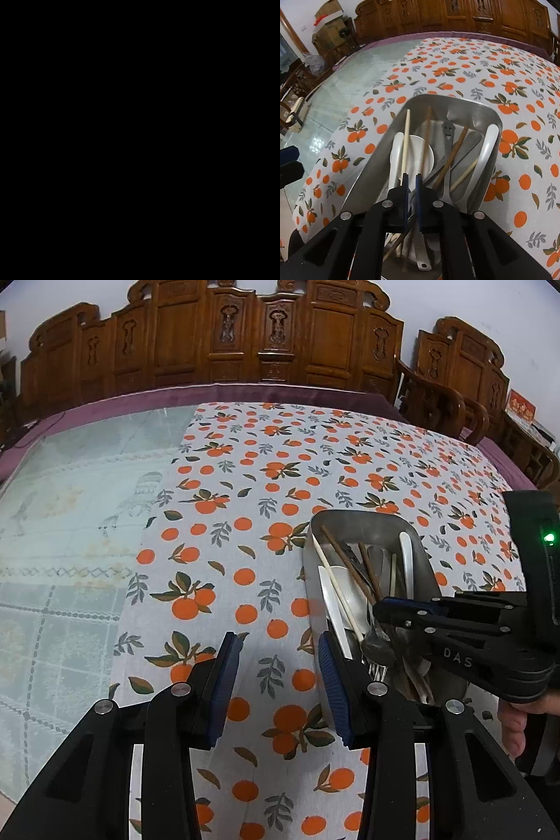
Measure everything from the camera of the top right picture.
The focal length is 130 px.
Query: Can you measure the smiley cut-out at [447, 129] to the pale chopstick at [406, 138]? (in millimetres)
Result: 65 mm
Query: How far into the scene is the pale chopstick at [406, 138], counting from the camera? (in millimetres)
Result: 162 mm
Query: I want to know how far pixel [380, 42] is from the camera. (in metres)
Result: 1.097 m
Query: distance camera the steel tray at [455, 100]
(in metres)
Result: 0.158 m
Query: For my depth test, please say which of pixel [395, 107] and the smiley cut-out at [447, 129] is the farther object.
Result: pixel [395, 107]
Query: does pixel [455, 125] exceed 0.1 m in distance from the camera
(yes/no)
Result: yes
